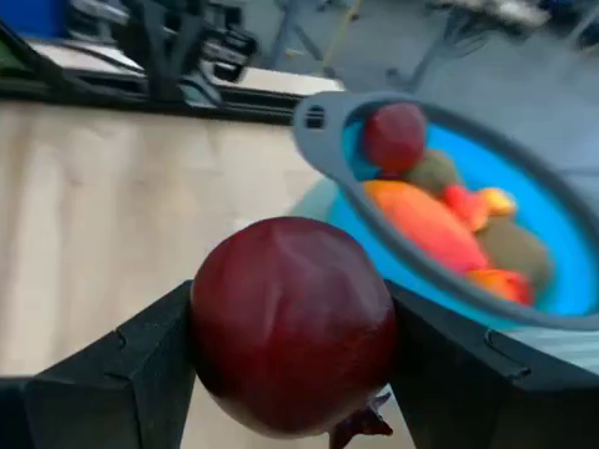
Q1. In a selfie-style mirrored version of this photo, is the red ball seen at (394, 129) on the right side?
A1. no

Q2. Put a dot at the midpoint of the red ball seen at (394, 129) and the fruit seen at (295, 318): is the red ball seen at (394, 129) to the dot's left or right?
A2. right

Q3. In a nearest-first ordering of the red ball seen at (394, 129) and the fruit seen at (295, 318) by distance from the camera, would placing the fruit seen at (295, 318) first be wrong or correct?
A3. correct

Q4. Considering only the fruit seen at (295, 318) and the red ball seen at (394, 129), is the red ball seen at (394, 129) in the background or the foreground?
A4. the background

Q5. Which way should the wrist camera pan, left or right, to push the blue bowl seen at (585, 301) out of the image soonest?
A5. left

